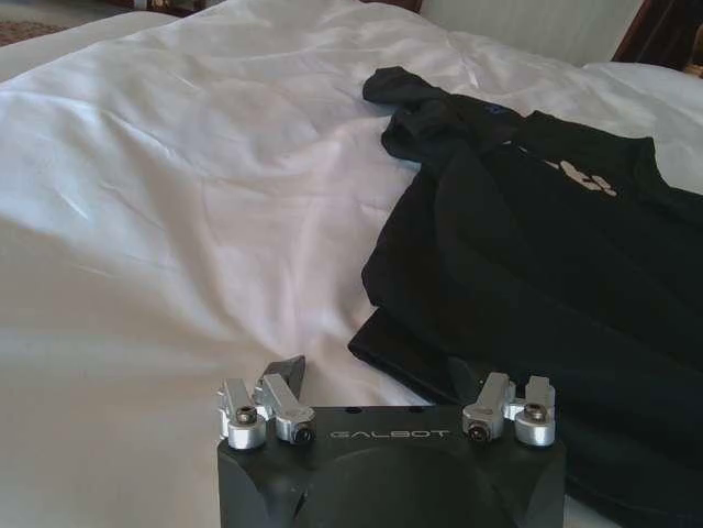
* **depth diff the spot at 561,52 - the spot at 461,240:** 294.8cm
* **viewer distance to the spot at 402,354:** 21.4cm
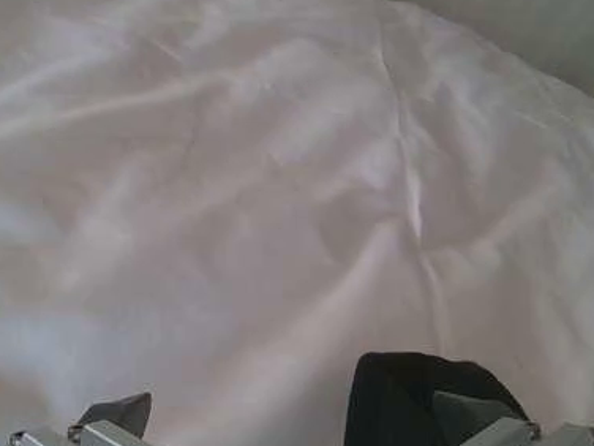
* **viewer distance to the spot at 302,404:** 27.7cm
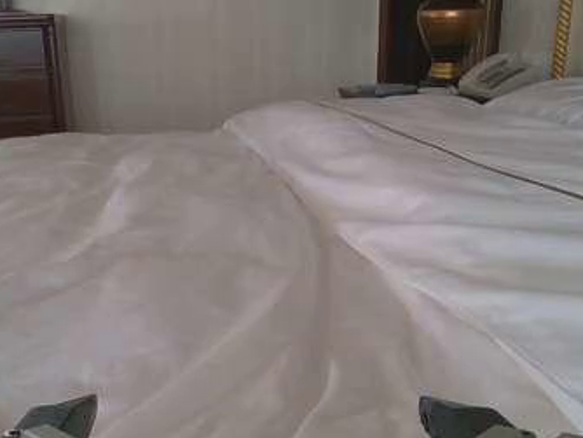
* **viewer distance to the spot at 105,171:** 107.7cm
